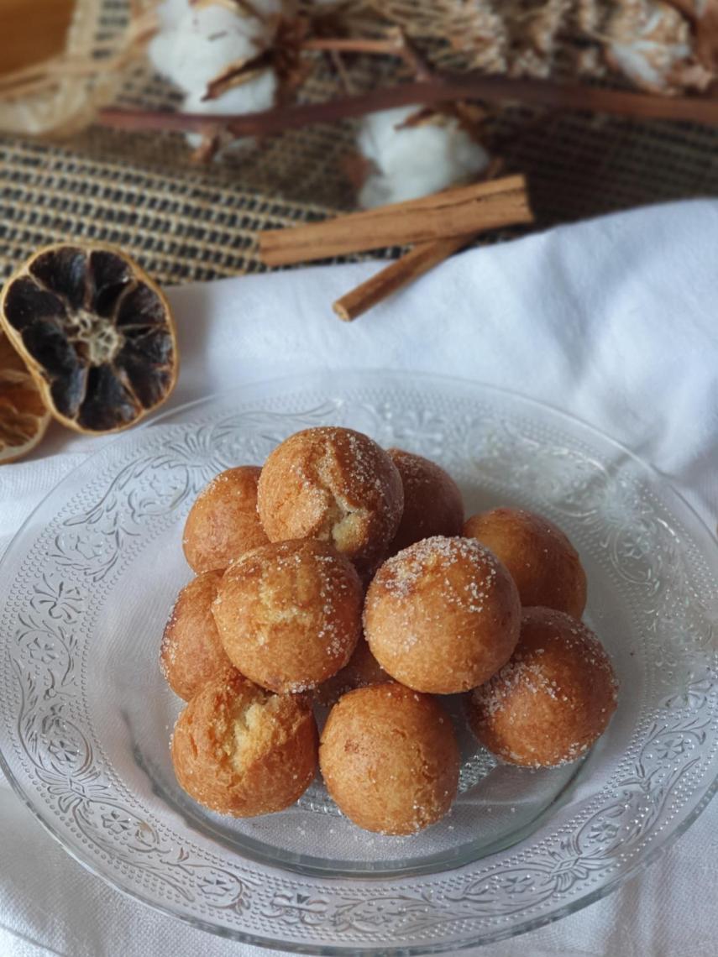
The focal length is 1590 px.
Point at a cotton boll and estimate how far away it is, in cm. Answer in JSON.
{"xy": [415, 157], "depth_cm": 52.7}
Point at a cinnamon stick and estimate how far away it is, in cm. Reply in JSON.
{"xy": [403, 222], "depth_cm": 50.3}
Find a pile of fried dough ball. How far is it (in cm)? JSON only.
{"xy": [371, 637], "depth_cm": 36.3}
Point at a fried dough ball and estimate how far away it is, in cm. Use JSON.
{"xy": [547, 694], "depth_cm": 36.6}
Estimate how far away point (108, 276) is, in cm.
45.8
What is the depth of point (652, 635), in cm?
41.0
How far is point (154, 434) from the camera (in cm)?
44.8
